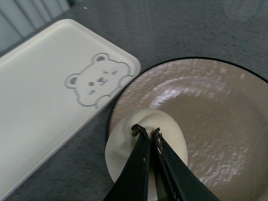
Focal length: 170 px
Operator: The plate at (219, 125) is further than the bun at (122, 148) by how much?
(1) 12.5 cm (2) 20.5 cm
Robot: 1
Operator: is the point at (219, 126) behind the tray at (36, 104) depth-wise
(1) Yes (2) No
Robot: 2
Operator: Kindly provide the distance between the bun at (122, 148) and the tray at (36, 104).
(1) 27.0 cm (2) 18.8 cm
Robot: 1
